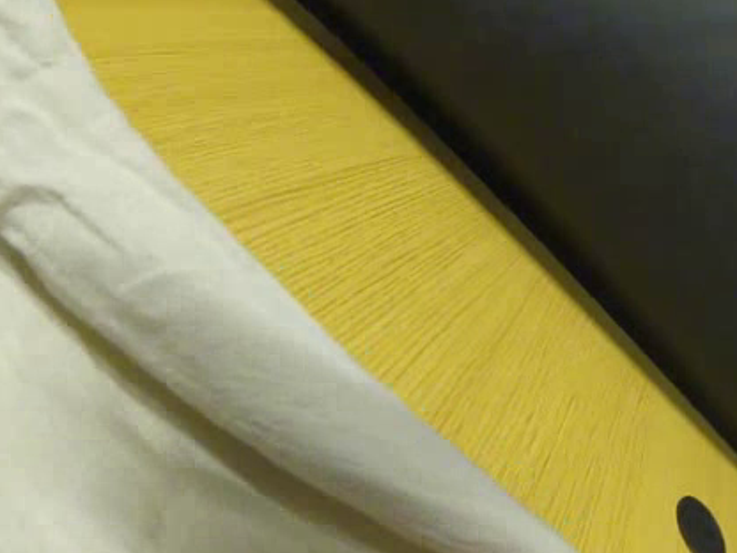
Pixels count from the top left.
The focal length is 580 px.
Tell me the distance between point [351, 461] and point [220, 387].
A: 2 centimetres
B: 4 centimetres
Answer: B
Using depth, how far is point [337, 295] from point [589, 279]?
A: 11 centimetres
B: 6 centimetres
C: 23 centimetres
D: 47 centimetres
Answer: C
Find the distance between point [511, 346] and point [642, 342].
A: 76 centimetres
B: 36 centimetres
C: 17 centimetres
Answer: C
